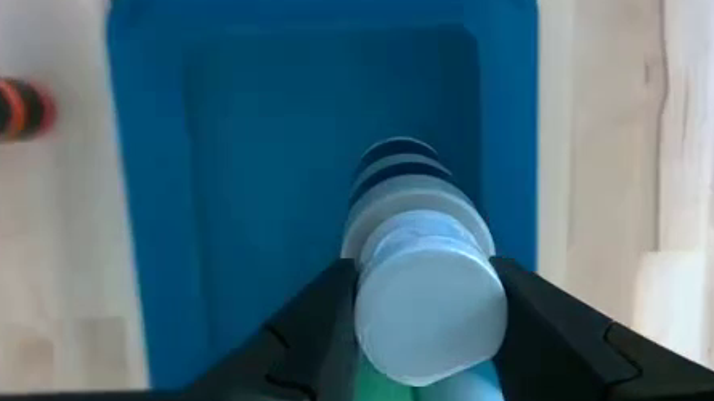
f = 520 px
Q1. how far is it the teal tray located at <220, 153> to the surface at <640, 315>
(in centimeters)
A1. The distance is about 27.0 centimeters.

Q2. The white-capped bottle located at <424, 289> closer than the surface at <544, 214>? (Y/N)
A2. Y

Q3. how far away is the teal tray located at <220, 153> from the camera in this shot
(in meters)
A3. Around 0.296 meters.

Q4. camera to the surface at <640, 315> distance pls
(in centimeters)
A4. Depth: 31.2 centimeters.

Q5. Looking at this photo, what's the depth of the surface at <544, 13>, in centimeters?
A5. 28.5 centimeters, roughly.

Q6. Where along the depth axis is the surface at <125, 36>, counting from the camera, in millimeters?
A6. Around 230 millimeters.

